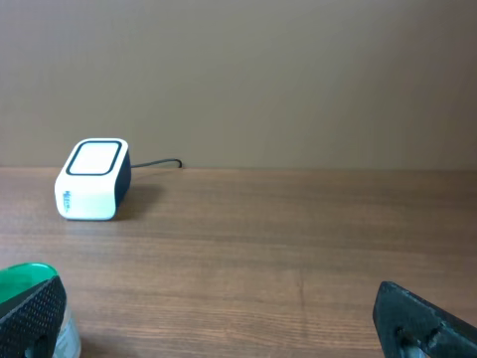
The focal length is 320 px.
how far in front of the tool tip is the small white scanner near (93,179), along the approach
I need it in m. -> ~0.349 m
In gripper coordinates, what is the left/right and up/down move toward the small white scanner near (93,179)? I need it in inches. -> 7.3 in left and 4.9 in down
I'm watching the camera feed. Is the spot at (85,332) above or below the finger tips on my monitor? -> below
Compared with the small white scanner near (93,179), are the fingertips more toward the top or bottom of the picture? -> bottom
